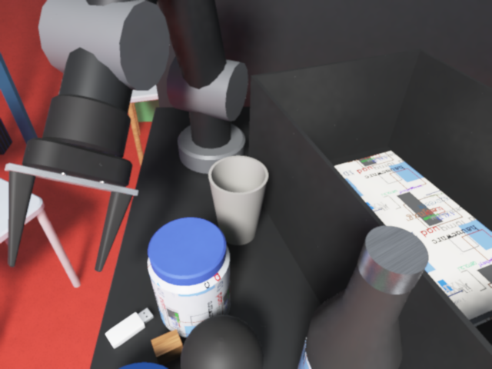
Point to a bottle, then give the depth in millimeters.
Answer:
(367, 306), 194 millimeters

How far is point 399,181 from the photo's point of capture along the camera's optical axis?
487 millimetres

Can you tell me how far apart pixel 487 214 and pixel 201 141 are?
403 mm

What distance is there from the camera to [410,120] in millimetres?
569

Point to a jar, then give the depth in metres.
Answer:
(190, 273), 0.312 metres

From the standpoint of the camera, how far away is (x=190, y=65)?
1.503ft

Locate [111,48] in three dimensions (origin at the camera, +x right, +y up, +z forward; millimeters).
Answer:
(-116, 118, 320)

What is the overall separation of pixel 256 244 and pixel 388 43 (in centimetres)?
53.6

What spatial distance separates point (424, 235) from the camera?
413mm

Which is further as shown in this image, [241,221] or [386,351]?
[241,221]

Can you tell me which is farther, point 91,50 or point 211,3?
point 211,3

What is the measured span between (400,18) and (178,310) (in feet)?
2.251

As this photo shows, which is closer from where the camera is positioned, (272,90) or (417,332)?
(417,332)

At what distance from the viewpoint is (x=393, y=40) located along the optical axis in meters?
0.747

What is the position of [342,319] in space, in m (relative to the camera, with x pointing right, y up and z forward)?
(0.056, -0.079, 0.215)

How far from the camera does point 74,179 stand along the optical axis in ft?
1.099

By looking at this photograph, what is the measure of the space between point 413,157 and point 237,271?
1.119 ft

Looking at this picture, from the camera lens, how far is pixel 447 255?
0.390 metres

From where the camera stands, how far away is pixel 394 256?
177 mm
